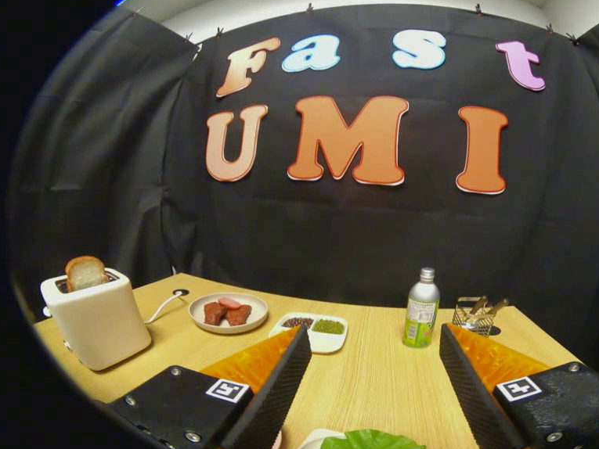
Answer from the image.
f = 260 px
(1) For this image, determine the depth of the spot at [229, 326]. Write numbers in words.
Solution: Fifty centimetres.
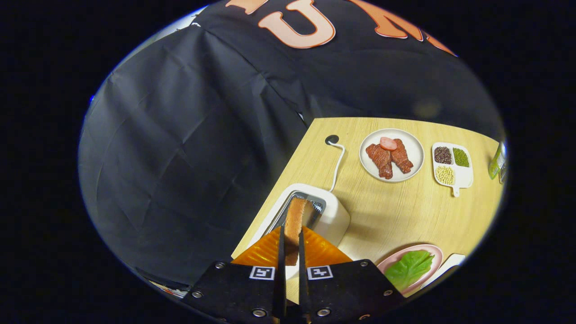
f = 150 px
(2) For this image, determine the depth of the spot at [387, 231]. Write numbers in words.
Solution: Twenty-eight centimetres.
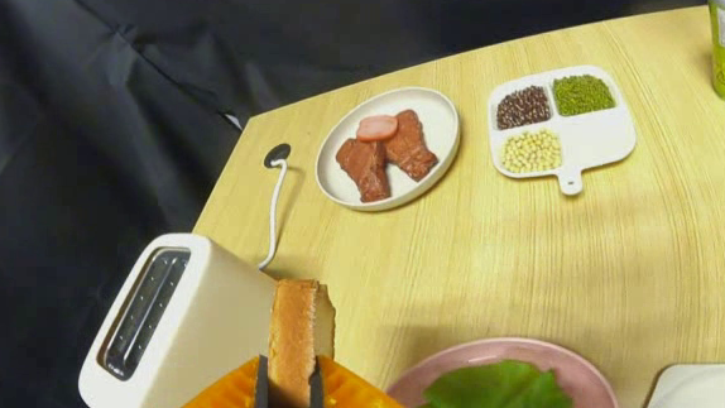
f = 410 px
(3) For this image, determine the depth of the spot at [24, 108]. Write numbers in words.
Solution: Sixty-nine centimetres.
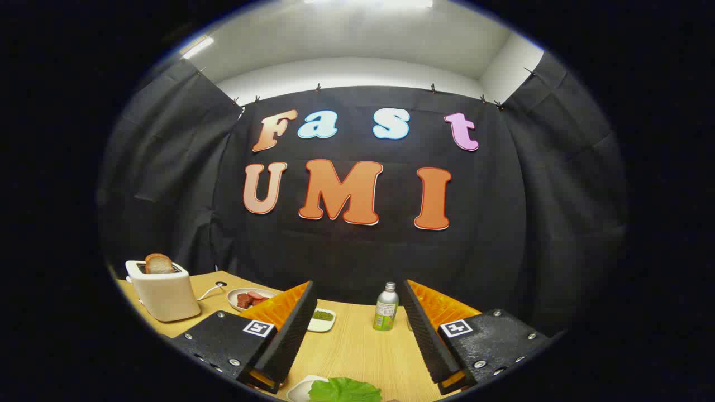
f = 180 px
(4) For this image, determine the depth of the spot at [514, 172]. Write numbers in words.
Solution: Seventy-three centimetres.
